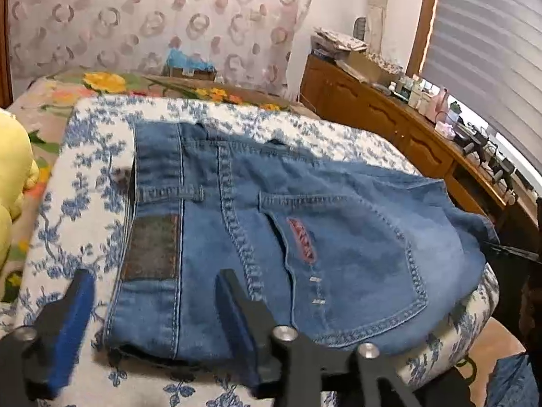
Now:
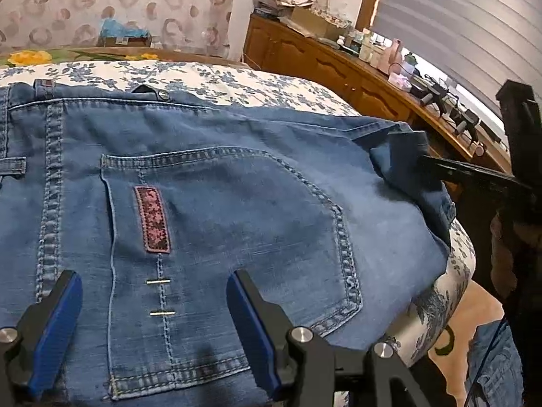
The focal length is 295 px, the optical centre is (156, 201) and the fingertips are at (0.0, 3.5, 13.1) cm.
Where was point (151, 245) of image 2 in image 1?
[305, 257]
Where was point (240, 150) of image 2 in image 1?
[347, 198]
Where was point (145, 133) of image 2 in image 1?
[284, 178]
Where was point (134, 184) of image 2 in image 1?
[284, 216]
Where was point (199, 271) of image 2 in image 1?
[334, 277]
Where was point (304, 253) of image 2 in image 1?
[392, 272]
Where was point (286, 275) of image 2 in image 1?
[383, 284]
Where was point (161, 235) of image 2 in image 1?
[309, 251]
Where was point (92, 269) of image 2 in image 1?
[276, 271]
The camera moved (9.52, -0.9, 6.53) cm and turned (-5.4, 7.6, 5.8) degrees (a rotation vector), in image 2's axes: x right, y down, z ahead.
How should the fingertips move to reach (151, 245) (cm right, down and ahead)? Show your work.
Same point in image 1: (305, 257)
Lens distortion: too large to triangulate
Depth ≈ 16.3 cm
Right of the camera = (x − centre x) × depth ÷ focal length = (151 − 156) × 16.3 ÷ 295 = -0.3 cm
Down from the camera = (y − centre y) × depth ÷ focal length = (245 − 201) × 16.3 ÷ 295 = 2.4 cm
From the fingertips = (right, down, depth) − fingertips = (-0.3, 2.4, 16.3) − (0.0, 3.5, 13.1) = (-0.3, -1.1, 3.2) cm
Between the fingers? no
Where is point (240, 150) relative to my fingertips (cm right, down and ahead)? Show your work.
Same point in image 1: (347, 198)
Lens distortion: too large to triangulate
Depth ≈ 21.4 cm
Right of the camera ≈ 6.4 cm
Down from the camera ≈ -3.8 cm
From the fingertips = (right, down, depth) − fingertips = (6.4, -3.8, 21.4) − (0.0, 3.5, 13.1) = (6.4, -7.3, 8.3) cm
Between the fingers? no
